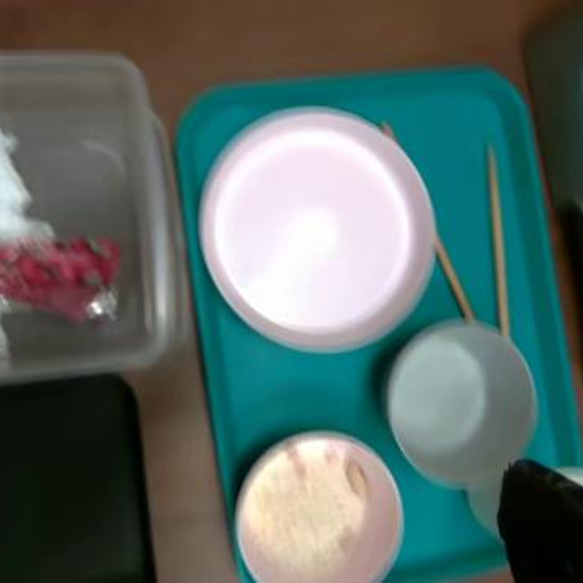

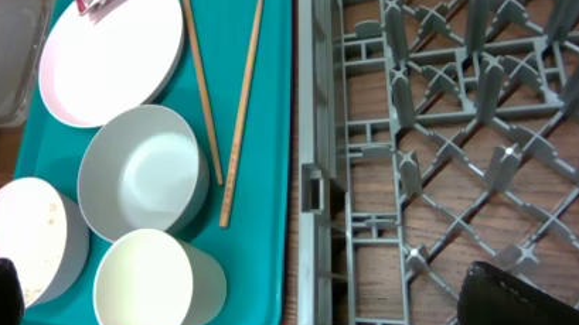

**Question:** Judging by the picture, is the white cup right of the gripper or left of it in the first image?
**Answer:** Right

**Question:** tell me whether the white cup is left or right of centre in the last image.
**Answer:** Left

